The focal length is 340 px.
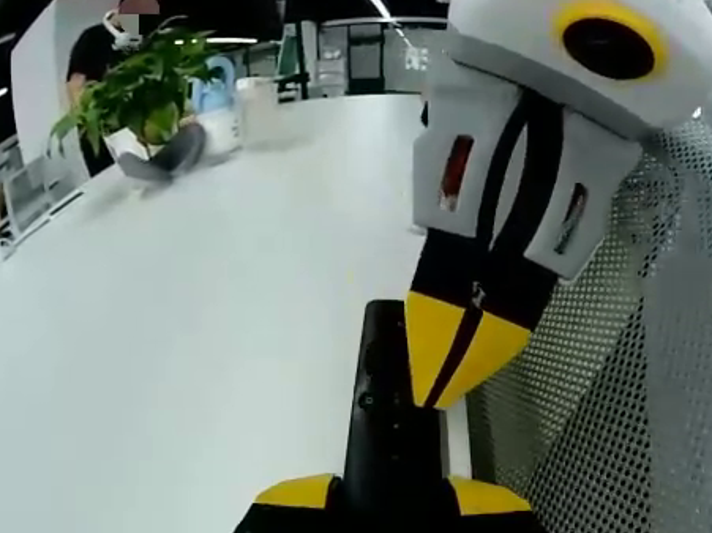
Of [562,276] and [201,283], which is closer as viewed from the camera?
[562,276]

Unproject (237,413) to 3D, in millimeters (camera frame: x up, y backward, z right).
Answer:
(-70, -145, -60)

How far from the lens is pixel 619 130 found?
0.080 m

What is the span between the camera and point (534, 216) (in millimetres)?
101

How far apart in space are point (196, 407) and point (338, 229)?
0.187 meters

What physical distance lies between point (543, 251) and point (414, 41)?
6.252 meters

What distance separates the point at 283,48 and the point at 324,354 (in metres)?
1.774

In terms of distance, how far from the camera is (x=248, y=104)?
0.528 metres

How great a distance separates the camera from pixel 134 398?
0.155 m

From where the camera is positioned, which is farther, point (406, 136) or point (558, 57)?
point (406, 136)

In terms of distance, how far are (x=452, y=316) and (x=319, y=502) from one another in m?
0.072

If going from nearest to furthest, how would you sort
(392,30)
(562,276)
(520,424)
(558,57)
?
(558,57)
(562,276)
(520,424)
(392,30)

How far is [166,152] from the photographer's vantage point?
0.536 meters

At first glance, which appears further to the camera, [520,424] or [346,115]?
[346,115]

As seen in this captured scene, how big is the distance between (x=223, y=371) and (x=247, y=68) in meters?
6.962

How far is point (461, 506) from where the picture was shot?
6.8 centimetres

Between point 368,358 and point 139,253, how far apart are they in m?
0.298

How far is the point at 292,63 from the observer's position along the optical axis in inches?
58.72

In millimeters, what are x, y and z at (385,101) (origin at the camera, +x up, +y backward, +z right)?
(606, -1110, 92)

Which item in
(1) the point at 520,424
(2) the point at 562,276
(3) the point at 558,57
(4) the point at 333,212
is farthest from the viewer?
(4) the point at 333,212

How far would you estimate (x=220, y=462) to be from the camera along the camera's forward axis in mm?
123

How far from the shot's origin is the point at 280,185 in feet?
1.323

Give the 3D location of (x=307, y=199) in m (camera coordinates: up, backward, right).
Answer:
(0.073, -0.354, -0.053)
